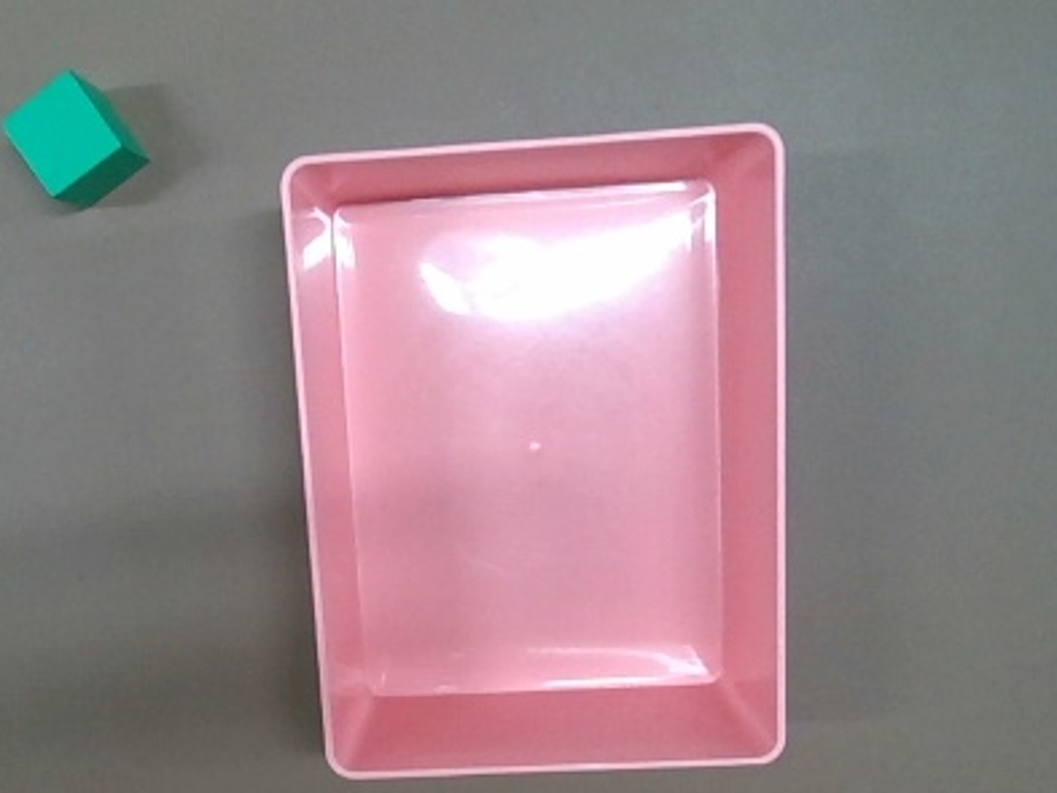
Which way in the image, up or down, should the robot move the green cube @ <71, 141> to put it at the pink tray @ <757, 452>? down
Given that the pink tray @ <757, 452> won't move, must the green cube @ <71, 141> go left or right to reach it? right
From this view, does the green cube @ <71, 141> appear wider than 40 millimetres? Return a boolean. true
